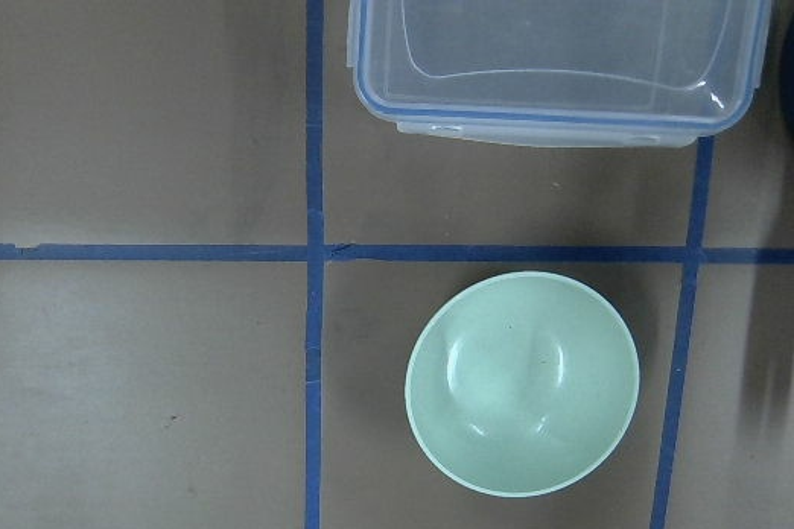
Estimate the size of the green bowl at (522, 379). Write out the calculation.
True size ≈ 13.2 cm
Opposite edges: (406, 384), (638, 384)
Apparent size = 638 - 406 = 232 px
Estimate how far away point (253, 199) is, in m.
0.439
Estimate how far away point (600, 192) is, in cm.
43.6
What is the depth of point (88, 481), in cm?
48.2
